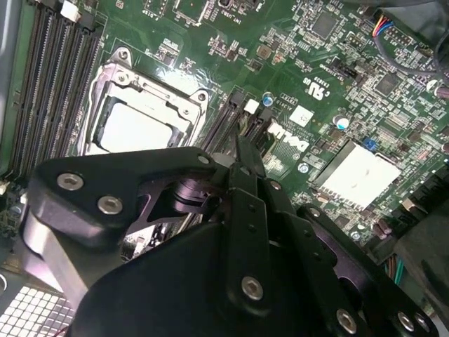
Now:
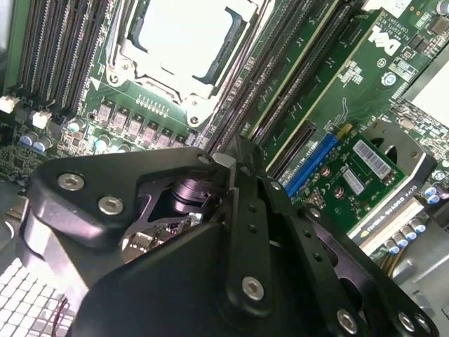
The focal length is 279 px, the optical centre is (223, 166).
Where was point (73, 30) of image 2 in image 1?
[51, 134]
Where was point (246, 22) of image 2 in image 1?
[183, 132]
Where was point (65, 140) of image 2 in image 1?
hidden
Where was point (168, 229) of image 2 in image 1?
hidden
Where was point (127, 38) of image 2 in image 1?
[92, 141]
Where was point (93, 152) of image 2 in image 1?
hidden
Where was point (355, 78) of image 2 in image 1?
[276, 167]
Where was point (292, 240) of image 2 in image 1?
on the gripper
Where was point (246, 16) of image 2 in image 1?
[182, 128]
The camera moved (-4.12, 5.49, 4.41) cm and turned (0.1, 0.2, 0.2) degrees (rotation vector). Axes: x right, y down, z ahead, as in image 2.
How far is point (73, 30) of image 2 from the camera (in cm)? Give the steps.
Match in image 1: (51, 134)
Lens distortion: small
Without the rotation = (51, 134) rotated by (-0.1, -0.2, -0.2) degrees = (50, 135)
Parallax in y = 135 - 30 = 105 px
Pixels from centre = 135 - 166 = -31 px
Depth = (focal length × move down - pixels from centre × move ahead) / parallax = (279 × 5.49 - (-31) × 4.41) / 105 = (1531.71 - (-136.71)) / 105 = 1668.42 / 105 = 15.9 cm
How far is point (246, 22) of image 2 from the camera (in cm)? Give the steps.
Match in image 1: (183, 132)
Lens distortion: small
Without the rotation = (183, 132) rotated by (-0.1, -0.2, -0.2) degrees = (182, 133)
Parallax in y = 133 - 22 = 111 px
Pixels from centre = 133 - 166 = -33 px
Depth = (focal length × move down - pixels from centre × move ahead) / parallax = (279 × 5.49 - (-33) × 4.41) / 111 = (1531.71 - (-145.53)) / 111 = 1677.24 / 111 = 15.1 cm
